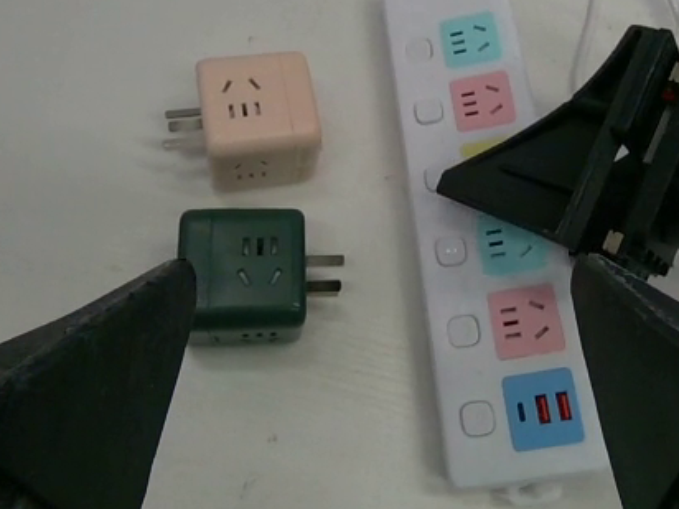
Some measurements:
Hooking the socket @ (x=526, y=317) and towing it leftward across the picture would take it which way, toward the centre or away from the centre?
toward the centre
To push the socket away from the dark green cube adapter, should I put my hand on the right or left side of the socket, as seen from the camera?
left
